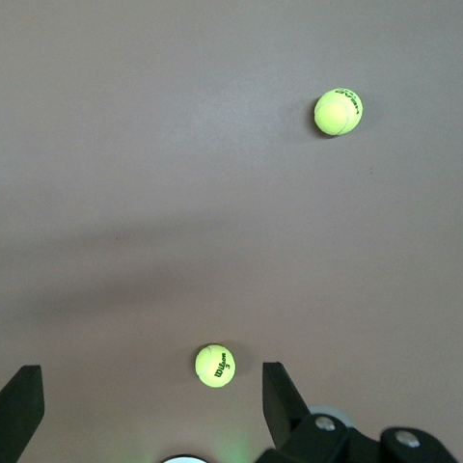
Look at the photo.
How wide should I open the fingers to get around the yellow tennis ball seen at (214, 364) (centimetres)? 6.7
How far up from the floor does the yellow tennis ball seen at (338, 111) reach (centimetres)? 6.1
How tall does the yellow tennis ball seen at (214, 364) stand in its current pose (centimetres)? 5.9
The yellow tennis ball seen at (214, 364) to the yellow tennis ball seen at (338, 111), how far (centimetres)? 43.6
